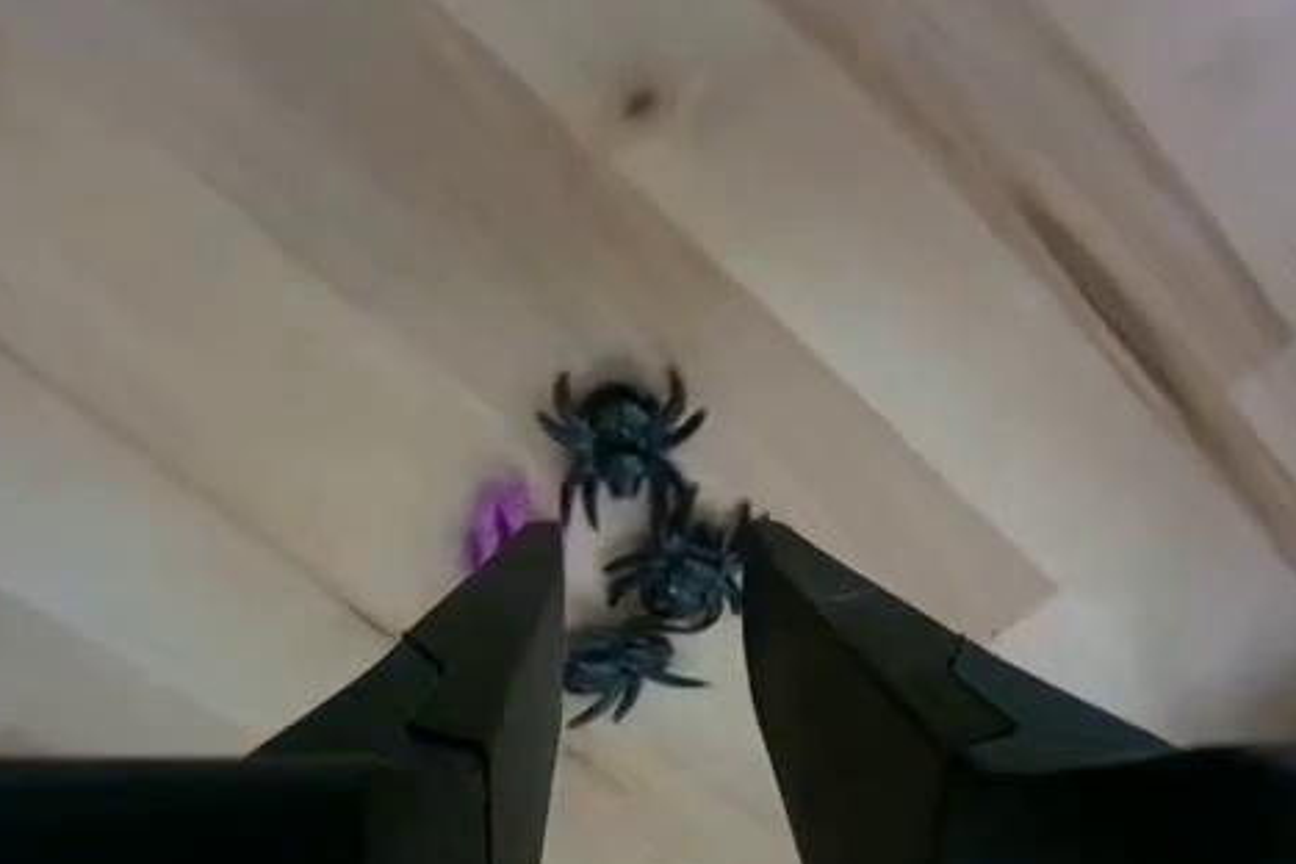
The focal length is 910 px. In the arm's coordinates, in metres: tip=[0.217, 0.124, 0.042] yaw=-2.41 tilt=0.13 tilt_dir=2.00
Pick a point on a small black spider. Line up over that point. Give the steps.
Small black spider: at (682, 569)
Going straight down, the gripper lands at: (661, 394)
Offset right in the picture ~ 0.005 m
Offset up in the picture ~ -0.034 m
Picture right, in the arm's axes = (cos(yaw), sin(yaw)) = (cos(-2.41), sin(-2.41)) = (-0.744, -0.668)
Picture up, in the arm's axes = (-sin(yaw), cos(yaw)) = (0.668, -0.744)
Move = offset right * picture right + offset up * picture up = 0.005 * (-0.744, -0.668) + (-0.034) * (0.668, -0.744) = (-0.026, 0.022) m
New position = tip + move = (0.217, 0.124) + (-0.026, 0.022) = (0.191, 0.146) m
Length of the move = sqrt((-0.026)**2 + 0.022**2) = 0.034 m
Lined up before the move (within 0.02 m)? 0.034 >= 0.02, so no
